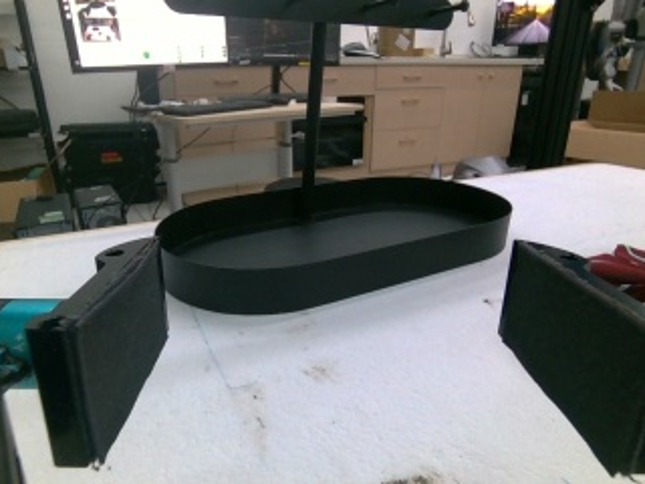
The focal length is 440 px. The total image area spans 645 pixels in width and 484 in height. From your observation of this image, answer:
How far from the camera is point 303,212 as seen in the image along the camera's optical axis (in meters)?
0.412

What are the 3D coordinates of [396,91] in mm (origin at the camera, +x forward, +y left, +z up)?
(3024, -495, 1024)

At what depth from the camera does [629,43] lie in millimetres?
3100

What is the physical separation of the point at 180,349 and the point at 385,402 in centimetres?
10.8

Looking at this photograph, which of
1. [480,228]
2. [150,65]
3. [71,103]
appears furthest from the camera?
[71,103]

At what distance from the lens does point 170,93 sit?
2.423 metres

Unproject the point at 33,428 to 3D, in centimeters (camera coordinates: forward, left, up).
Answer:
(17.5, 12.2, -7.9)

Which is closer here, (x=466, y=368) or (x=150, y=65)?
(x=466, y=368)

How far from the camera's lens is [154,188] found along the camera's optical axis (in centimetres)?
265.7

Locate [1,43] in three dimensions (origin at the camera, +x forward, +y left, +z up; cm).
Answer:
(226.2, 176.7, 109.3)

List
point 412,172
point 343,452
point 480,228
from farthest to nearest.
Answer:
point 412,172 → point 480,228 → point 343,452

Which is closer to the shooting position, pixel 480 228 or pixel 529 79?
pixel 480 228

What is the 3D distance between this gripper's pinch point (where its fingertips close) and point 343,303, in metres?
0.166

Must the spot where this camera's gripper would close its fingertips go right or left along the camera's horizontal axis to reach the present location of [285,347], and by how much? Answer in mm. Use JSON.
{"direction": "left", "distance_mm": 21}

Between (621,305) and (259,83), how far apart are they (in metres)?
2.678

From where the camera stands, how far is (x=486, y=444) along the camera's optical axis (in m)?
0.175

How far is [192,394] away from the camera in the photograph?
195mm

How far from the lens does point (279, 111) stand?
1.541 m

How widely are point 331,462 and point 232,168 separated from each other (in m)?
1.920

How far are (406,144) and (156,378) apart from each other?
10.472 feet

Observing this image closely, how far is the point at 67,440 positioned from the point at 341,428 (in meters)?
0.133

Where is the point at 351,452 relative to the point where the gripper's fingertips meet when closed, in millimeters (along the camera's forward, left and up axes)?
(55, -10, -74)

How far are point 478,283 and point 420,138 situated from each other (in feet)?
10.228

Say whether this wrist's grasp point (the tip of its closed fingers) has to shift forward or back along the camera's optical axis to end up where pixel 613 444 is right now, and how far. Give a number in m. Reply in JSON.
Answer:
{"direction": "back", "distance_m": 0.042}

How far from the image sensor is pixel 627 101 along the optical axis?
2.049 metres

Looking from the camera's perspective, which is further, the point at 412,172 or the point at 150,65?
the point at 412,172

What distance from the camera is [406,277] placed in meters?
0.304
